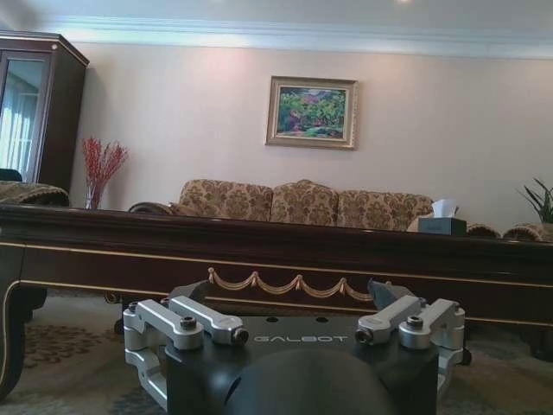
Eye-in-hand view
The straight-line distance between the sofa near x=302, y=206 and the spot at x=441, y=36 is 206.0 cm.
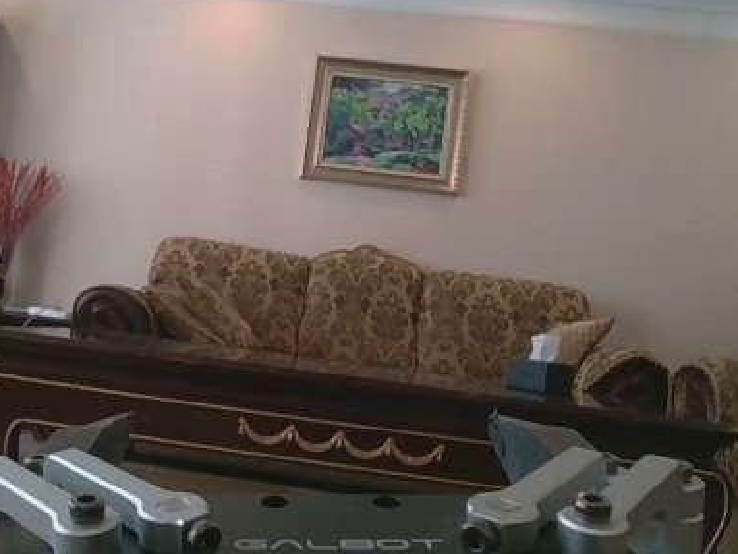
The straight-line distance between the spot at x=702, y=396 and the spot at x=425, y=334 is 117.8 cm.
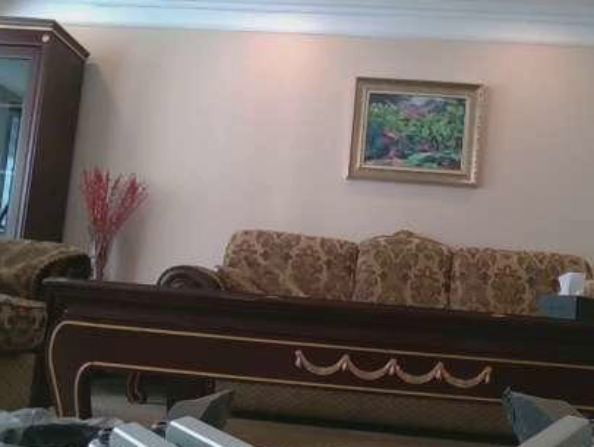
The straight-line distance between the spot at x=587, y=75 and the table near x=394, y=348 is 292.7 cm.
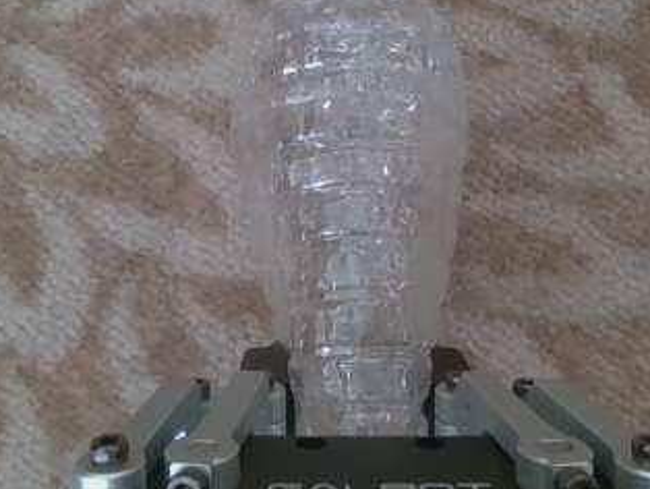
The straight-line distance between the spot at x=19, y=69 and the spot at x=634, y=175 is 18.8 cm.
